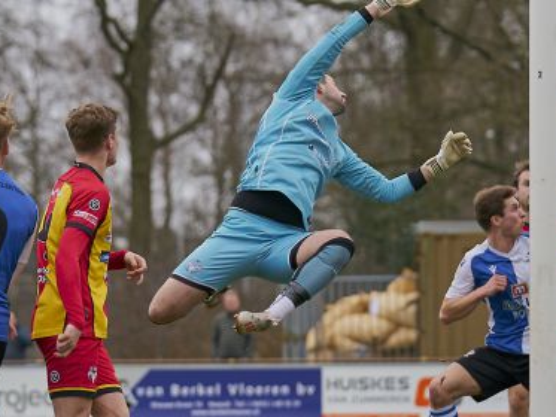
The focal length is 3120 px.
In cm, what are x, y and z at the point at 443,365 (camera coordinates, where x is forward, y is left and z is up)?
(3070, -162, -154)

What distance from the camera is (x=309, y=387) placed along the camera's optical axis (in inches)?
1242

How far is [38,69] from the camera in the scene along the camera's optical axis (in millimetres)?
47851

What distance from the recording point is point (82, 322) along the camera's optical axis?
45.5 ft

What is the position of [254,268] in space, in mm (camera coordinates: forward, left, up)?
(15199, 116, -294)

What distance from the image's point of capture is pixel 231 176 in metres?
58.2

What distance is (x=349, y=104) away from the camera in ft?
161

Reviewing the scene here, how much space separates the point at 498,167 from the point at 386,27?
3.71 metres

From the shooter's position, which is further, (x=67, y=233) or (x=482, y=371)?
(x=482, y=371)

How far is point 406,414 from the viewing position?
30.7 meters

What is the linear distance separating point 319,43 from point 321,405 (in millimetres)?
16441

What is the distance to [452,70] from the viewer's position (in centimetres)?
4500

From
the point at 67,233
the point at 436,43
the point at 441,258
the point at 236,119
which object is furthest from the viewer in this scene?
the point at 236,119

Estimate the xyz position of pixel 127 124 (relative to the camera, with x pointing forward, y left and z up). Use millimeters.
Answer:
(51428, 2479, 1387)

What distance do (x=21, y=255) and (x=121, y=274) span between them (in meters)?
25.2

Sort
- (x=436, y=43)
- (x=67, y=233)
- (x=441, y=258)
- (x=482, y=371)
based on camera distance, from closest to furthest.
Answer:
1. (x=67, y=233)
2. (x=482, y=371)
3. (x=441, y=258)
4. (x=436, y=43)

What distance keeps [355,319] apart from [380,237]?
8.14 meters

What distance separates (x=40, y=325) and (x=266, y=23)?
33.3m

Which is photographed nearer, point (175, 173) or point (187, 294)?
point (187, 294)

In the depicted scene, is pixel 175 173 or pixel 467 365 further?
pixel 175 173

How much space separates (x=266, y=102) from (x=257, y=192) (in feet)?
127

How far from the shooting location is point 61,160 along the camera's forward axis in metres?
55.4

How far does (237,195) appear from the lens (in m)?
15.5
